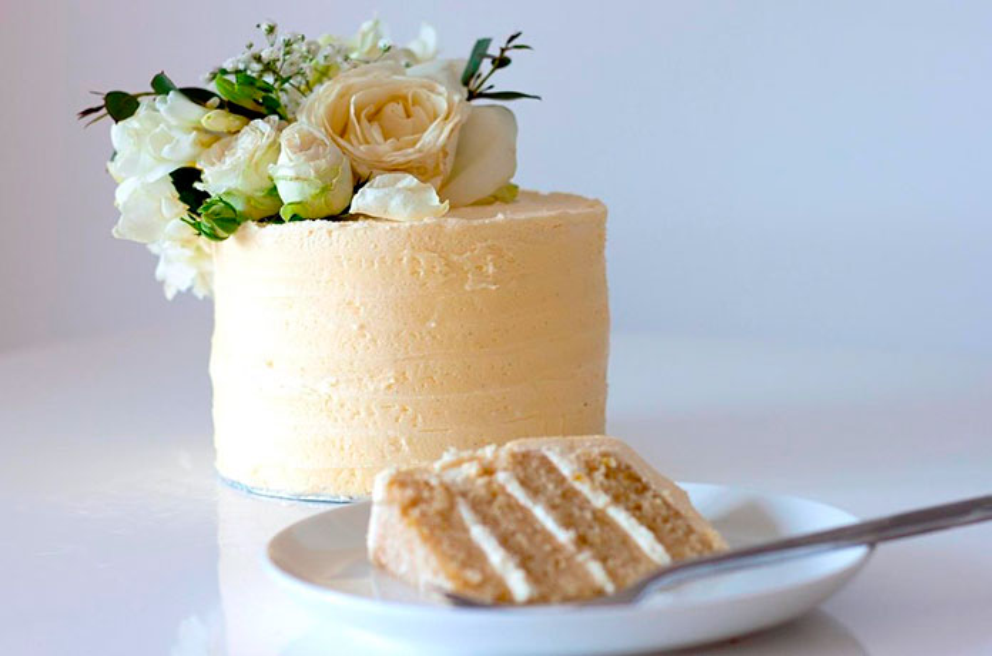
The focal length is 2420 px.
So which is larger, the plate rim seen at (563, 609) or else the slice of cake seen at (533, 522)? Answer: the plate rim
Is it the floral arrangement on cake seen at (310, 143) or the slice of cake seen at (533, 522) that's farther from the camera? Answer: the floral arrangement on cake
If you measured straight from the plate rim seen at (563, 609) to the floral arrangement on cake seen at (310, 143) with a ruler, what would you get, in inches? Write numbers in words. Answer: eleven inches
